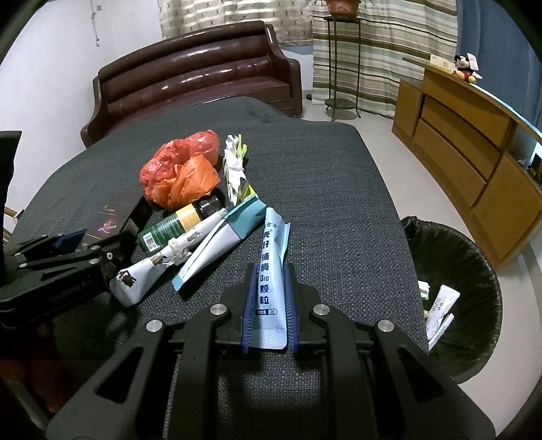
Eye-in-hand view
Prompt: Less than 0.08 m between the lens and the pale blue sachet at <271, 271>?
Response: no

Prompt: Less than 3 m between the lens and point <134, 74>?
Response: yes

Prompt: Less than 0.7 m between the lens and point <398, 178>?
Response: no

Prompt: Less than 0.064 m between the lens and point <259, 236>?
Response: no

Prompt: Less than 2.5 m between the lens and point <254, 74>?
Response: yes

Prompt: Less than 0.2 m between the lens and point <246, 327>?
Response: yes

